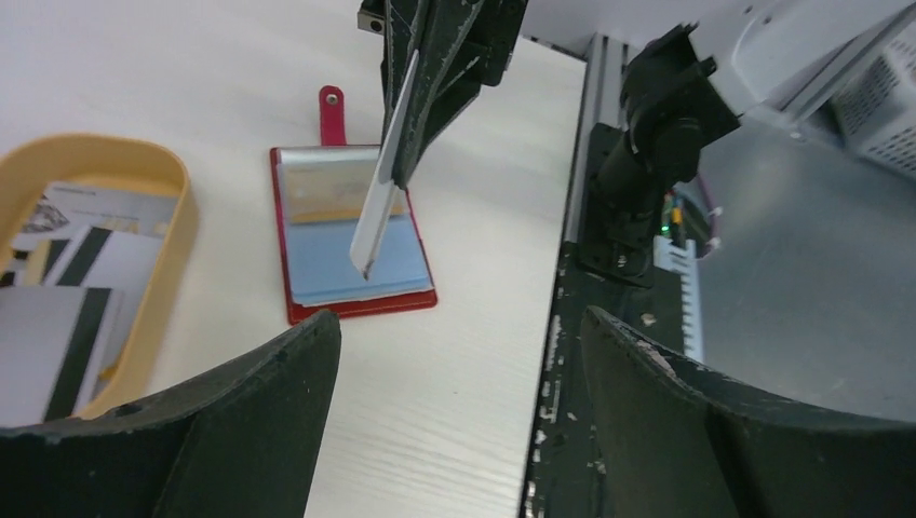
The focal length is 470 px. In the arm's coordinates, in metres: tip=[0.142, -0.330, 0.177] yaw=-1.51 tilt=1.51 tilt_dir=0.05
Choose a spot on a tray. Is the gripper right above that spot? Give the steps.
Tray: at (99, 161)
Spot straight below the gripper: (399, 449)
Offset right in the image ~ -0.217 m
Offset up in the image ~ 0.165 m
Image right, in the arm's axes = (cos(yaw), sin(yaw)) = (cos(-1.51), sin(-1.51)) = (0.061, -0.998)
Image up, in the arm's axes = (-sin(yaw), cos(yaw)) = (0.998, 0.061)
Move = offset right * image right + offset up * image up = -0.217 * (0.061, -0.998) + 0.165 * (0.998, 0.061) = (0.151, 0.227) m
Target = tip + move = (0.142, -0.330) + (0.151, 0.227) = (0.293, -0.103) m
Distance to move = sqrt(0.151**2 + 0.227**2) = 0.273 m
Lined up (within 0.02 m)? 0.273 >= 0.02, so no
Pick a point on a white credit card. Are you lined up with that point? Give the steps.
White credit card: at (382, 189)
Spot straight below the gripper: (399, 449)
Offset right in the image ~ -0.029 m
Offset up in the image ~ 0.066 m
Image right, in the arm's axes = (cos(yaw), sin(yaw)) = (cos(-1.51), sin(-1.51)) = (0.061, -0.998)
Image up, in the arm's axes = (-sin(yaw), cos(yaw)) = (0.998, 0.061)
Move = offset right * image right + offset up * image up = -0.029 * (0.061, -0.998) + 0.066 * (0.998, 0.061) = (0.064, 0.033) m
Target = tip + move = (0.142, -0.330) + (0.064, 0.033) = (0.206, -0.297) m
Distance to move = sqrt(0.064**2 + 0.033**2) = 0.072 m
Lined up (within 0.02 m)? 0.072 >= 0.02, so no
